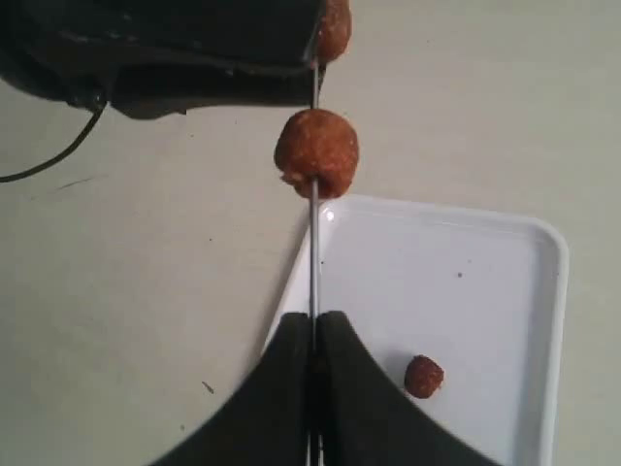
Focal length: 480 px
> Estimate the camera's range to pixel x=497, y=191. Roughly is fine.
15 in
> How much farther than pixel x=553, y=390 is pixel x=245, y=237 from the camera? Roughly is fine.
5 in
> How far is it from pixel x=245, y=237 over to pixel x=45, y=364? Roughly is fine.
8 in
> Next, the distance between pixel x=553, y=390 and pixel x=497, y=191. Roughly is fine.
6 in
> checking depth order, pixel x=45, y=364 or pixel x=420, y=40 nearer the camera?
pixel x=45, y=364
> What depth would a depth sensor at the camera report for pixel x=517, y=173? Roughly is fine.
15 in
